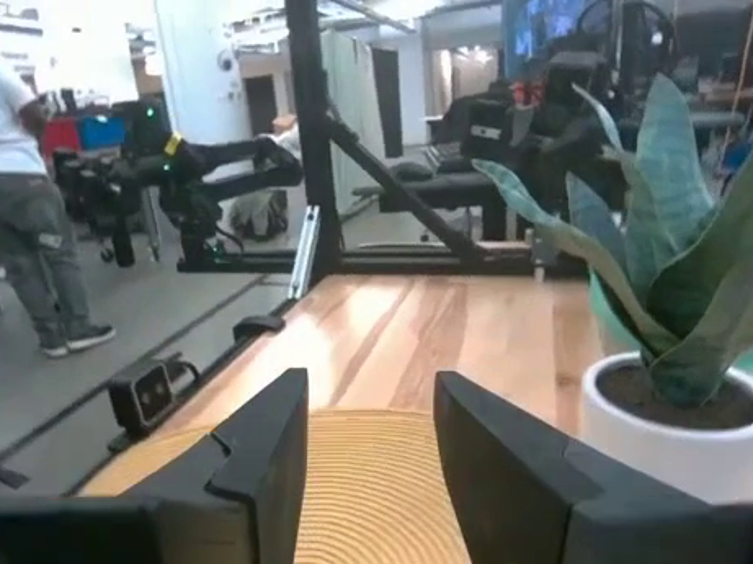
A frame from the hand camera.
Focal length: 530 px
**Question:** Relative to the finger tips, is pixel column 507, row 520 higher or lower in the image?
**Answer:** In the image, pixel column 507, row 520 appears lower than the finger tips.

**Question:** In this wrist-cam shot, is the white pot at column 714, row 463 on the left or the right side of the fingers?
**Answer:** For the white pot at column 714, row 463, it's right.

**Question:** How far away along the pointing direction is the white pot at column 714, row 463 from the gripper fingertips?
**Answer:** About 11.9 cm, forward only.

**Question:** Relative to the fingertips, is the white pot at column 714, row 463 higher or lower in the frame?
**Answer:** The white pot at column 714, row 463 is lower in the frame.

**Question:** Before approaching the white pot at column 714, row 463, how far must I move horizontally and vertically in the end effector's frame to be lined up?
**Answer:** Move 18.3 cm to the right and 11.1 cm down.

